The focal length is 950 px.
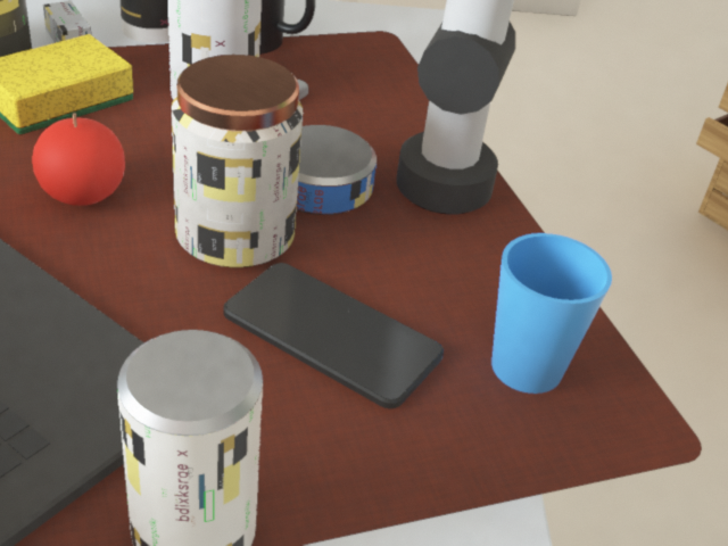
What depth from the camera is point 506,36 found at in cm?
70.9

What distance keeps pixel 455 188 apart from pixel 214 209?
0.199 m

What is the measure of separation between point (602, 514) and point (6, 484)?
4.272 ft

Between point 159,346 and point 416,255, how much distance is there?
1.009 ft

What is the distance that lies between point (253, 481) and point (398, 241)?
301 mm

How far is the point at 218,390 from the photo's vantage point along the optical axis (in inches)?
16.92

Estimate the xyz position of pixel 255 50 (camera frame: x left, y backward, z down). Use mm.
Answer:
(94, -822, -192)

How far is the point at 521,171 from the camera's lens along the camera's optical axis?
2435 mm

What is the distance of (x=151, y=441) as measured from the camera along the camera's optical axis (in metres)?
0.421

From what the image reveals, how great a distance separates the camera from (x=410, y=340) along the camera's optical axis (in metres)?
0.634

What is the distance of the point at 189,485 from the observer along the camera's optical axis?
17.16 inches

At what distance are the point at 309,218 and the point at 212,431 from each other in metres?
0.344

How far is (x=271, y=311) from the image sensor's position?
643 mm

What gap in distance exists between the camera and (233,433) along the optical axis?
426 millimetres

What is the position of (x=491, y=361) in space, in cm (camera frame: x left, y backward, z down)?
(-8.5, -63.9, 5.9)

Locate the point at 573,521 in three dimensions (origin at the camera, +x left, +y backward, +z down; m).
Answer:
(-0.352, -1.611, 0.417)

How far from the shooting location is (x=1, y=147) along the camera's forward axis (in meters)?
0.773
